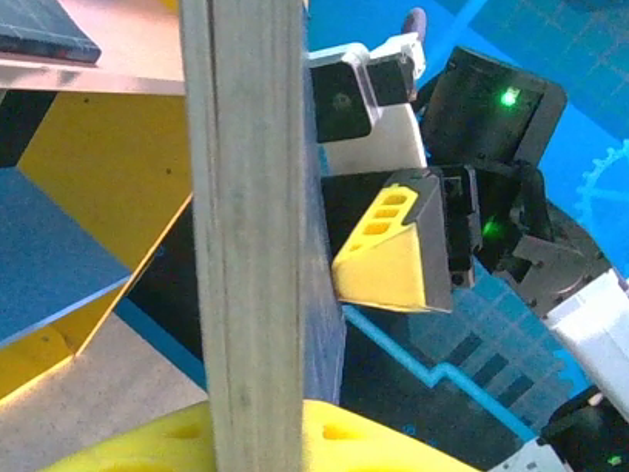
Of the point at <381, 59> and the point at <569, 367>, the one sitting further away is the point at <569, 367>.
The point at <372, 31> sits 76.8 centimeters from the camera.
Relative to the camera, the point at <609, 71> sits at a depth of 73.2 centimeters.
